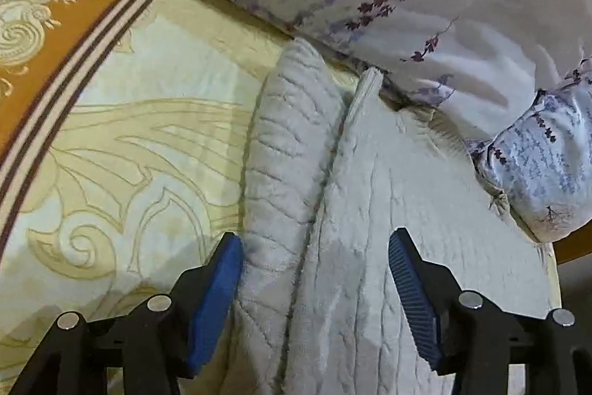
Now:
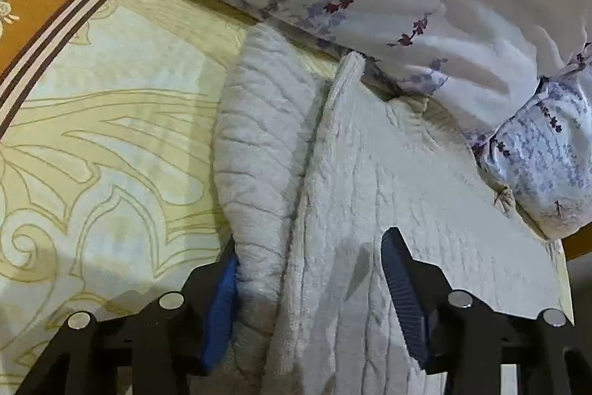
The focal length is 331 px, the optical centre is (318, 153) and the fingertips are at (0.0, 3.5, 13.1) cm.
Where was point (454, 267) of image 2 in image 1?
[455, 264]
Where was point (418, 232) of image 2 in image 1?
[424, 232]
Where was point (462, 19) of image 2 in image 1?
[469, 39]
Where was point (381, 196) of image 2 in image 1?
[394, 199]
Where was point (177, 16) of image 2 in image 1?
[210, 27]
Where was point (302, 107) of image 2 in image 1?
[330, 119]
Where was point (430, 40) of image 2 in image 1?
[439, 57]
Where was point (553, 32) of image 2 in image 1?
[552, 50]
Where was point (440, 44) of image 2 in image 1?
[448, 61]
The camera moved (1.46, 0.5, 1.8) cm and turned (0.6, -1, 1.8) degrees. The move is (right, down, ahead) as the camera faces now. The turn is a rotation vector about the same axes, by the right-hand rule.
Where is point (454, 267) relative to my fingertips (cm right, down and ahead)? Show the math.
Match in image 1: (455, 264)
Lens distortion: too large to triangulate
Estimated depth ≈ 17.2 cm
Right of the camera ≈ 7.9 cm
Down from the camera ≈ 6.6 cm
From the fingertips = (right, down, depth) - fingertips = (7.9, 6.6, 17.2) - (0.0, 3.5, 13.1) = (7.9, 3.1, 4.1) cm
Between the fingers? no
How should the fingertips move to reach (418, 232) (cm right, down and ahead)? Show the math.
Match in image 1: (424, 232)
Lens distortion: too large to triangulate
Estimated depth ≈ 16.4 cm
Right of the camera ≈ 5.2 cm
Down from the camera ≈ 4.1 cm
From the fingertips = (right, down, depth) - fingertips = (5.2, 4.1, 16.4) - (0.0, 3.5, 13.1) = (5.2, 0.6, 3.3) cm
Between the fingers? no
